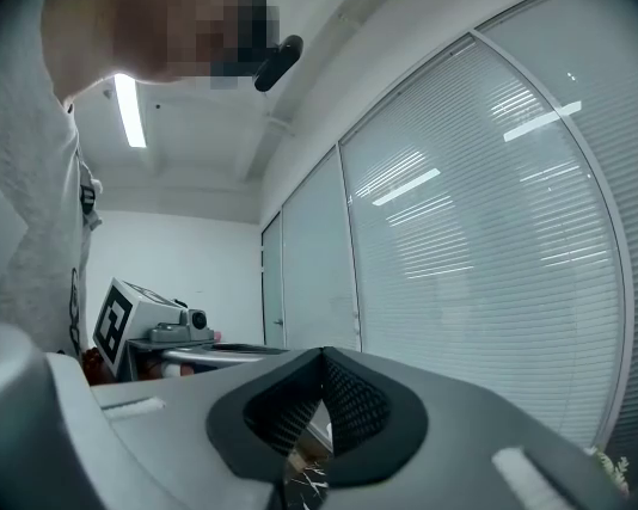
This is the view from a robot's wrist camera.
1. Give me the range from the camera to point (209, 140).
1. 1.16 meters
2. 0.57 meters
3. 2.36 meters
3. 2.36 meters
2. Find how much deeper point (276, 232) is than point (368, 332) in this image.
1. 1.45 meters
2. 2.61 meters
1. 1.45 meters
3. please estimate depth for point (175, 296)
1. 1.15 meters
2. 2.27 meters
2. 2.27 meters
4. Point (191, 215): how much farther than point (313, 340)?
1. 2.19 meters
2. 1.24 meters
2. 1.24 meters
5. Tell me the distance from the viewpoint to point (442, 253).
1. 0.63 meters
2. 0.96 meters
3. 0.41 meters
1. 0.63 meters
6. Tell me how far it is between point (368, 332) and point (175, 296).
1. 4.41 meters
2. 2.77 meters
2. 2.77 meters
